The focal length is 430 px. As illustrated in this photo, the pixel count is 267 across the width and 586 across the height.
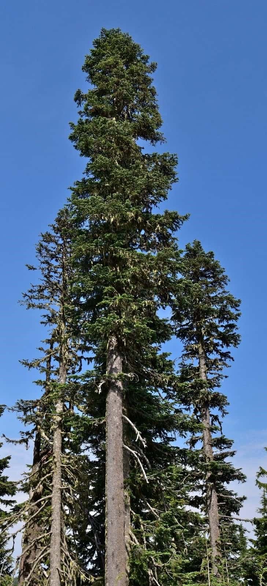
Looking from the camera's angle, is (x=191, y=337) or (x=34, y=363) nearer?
(x=34, y=363)

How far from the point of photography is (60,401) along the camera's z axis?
13039 mm

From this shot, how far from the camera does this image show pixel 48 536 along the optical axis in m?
12.4

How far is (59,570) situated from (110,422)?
5.14 metres

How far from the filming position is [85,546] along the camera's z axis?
1215cm

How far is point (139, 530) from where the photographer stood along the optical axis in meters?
9.19

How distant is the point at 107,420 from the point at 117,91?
990 cm

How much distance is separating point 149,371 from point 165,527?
3.60m

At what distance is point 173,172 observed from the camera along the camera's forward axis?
1355 centimetres

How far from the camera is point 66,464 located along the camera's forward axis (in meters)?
12.9

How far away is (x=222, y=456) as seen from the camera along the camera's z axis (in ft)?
49.8

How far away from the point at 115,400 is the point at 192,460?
2.99 metres

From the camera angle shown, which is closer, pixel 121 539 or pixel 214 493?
pixel 121 539

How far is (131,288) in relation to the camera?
35.7 feet

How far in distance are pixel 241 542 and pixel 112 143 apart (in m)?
14.2

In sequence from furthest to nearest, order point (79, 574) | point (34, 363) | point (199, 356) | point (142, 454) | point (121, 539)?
point (199, 356), point (34, 363), point (79, 574), point (142, 454), point (121, 539)

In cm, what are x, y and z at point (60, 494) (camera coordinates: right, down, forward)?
(-212, 583, 1239)

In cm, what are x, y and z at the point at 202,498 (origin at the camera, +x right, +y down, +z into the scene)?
(243, 722, 1502)

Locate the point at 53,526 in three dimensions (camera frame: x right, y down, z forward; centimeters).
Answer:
(-222, 650, 1189)

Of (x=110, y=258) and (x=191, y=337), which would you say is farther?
(x=191, y=337)

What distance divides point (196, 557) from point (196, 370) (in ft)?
21.1

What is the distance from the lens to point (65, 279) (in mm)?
15266

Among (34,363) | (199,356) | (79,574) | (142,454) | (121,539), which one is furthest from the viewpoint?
(199,356)
